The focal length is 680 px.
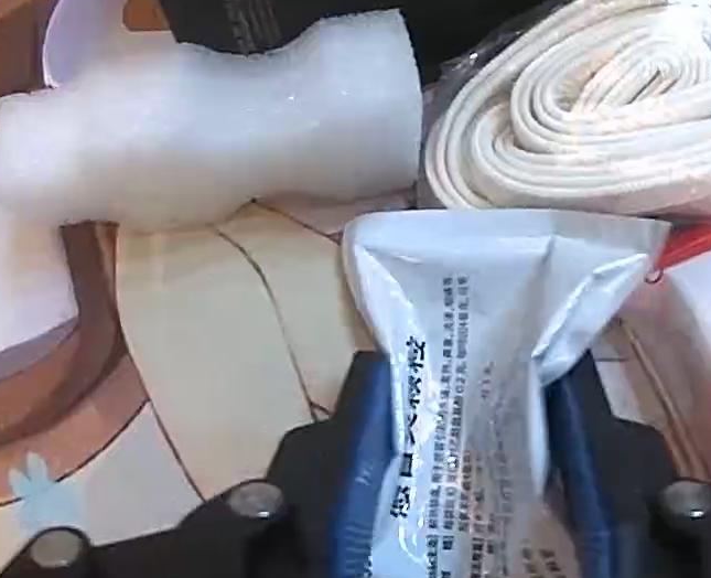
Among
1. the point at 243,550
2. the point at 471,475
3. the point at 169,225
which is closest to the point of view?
the point at 243,550

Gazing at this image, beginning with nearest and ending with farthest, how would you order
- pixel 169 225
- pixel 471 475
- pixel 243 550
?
pixel 243 550 < pixel 471 475 < pixel 169 225

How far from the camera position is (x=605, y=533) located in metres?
0.08

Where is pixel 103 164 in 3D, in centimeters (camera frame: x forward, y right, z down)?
(12.1, -4.9, -2.2)

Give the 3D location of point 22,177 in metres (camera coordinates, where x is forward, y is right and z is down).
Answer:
(0.123, -0.068, -0.020)

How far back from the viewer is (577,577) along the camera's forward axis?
11.1cm

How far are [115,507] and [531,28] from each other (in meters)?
0.13

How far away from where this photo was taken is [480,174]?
0.425 ft

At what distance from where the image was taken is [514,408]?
0.384ft

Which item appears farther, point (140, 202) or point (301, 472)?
point (140, 202)

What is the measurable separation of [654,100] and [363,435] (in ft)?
0.28

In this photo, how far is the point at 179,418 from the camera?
13.6cm

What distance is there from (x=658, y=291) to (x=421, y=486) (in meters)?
0.06

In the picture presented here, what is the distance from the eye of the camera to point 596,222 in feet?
0.40

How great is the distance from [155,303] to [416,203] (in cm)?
6.2

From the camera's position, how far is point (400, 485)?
12.1 cm

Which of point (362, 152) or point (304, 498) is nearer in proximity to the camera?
point (304, 498)

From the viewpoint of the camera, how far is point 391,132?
0.401 feet

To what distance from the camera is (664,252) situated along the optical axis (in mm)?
117

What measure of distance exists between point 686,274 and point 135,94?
0.11 metres

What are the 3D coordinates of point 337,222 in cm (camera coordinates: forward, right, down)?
(14.6, -0.4, -1.4)

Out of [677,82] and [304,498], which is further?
[677,82]

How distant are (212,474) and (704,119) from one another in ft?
0.40
